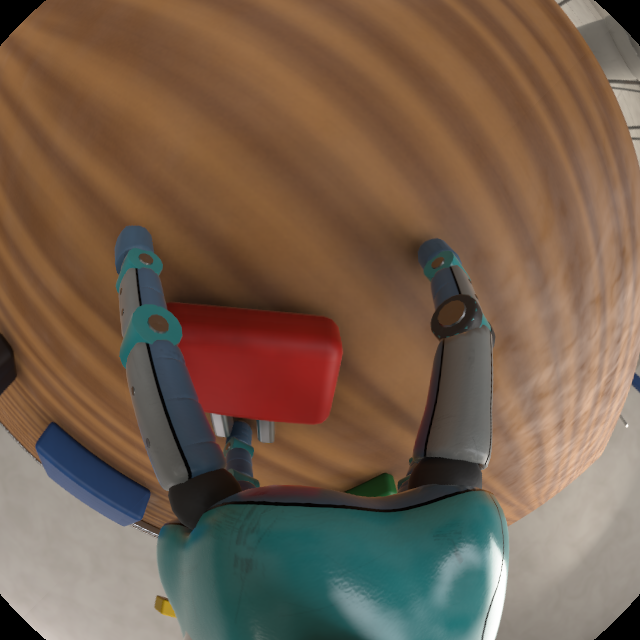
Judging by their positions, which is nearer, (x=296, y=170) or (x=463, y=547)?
(x=463, y=547)

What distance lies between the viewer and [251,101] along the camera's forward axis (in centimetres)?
7.4

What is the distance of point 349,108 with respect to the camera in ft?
0.253

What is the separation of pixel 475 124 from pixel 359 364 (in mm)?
137

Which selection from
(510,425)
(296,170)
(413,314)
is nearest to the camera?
(296,170)

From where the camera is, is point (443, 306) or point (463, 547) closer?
point (463, 547)

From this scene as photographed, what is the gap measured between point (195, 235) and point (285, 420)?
0.093 metres

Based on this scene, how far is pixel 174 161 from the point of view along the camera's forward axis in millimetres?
82

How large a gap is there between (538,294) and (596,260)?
0.260 feet

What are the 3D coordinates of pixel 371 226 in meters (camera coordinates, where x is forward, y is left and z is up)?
(0.101, -0.022, 0.039)

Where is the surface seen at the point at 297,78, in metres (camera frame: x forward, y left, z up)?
(0.070, 0.009, 0.098)

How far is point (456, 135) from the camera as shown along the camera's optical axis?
81mm

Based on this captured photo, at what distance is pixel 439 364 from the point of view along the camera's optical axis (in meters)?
0.055

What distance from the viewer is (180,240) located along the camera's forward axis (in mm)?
99

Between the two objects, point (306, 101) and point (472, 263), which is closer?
point (306, 101)

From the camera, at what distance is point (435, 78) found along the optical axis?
68mm

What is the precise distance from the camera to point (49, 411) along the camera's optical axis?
0.533ft

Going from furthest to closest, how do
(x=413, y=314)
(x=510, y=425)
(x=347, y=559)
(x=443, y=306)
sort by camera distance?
(x=510, y=425) > (x=413, y=314) > (x=443, y=306) > (x=347, y=559)

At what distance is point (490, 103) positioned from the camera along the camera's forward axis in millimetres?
70

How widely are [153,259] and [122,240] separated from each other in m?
0.016

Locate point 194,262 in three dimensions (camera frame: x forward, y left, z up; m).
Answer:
(0.104, 0.057, 0.026)

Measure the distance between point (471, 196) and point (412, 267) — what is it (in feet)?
0.152

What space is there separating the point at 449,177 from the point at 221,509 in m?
0.131
